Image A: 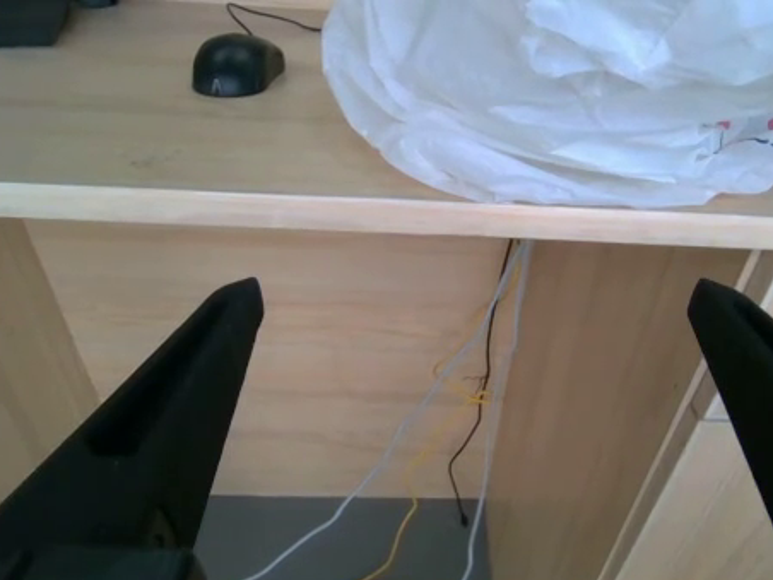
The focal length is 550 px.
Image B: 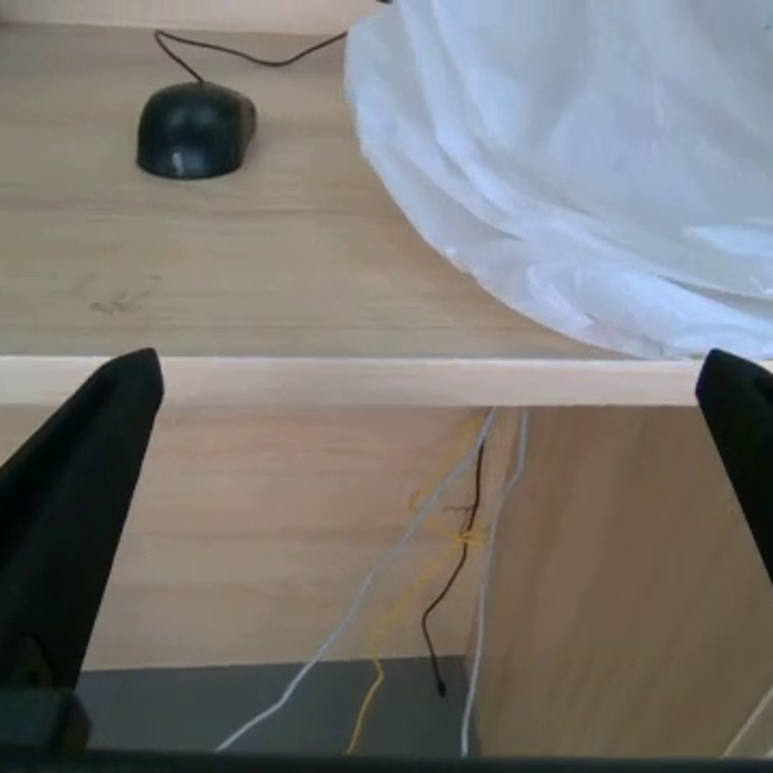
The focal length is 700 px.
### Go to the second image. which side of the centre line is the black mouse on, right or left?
Left.

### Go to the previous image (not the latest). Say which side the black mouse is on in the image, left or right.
Left.

